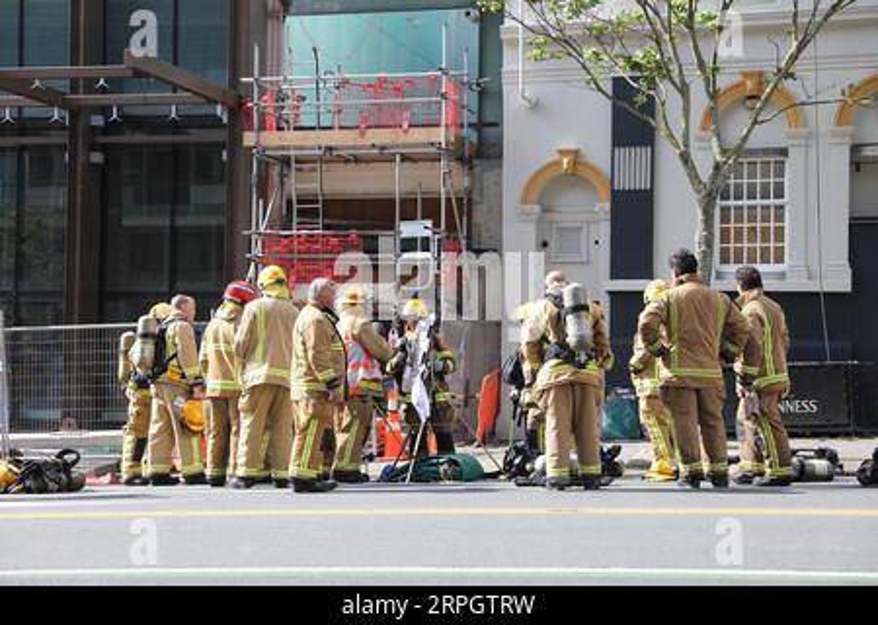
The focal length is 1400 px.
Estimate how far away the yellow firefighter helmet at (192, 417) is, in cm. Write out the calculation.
Edges: (193, 398), (193, 432)
True size ≈ 34.6 cm
Size in pixels = 432 - 398 = 34 px
Depth = focal length * true size / size in pixels = 1400 * 34.6 / 34 = 1424.7 cm
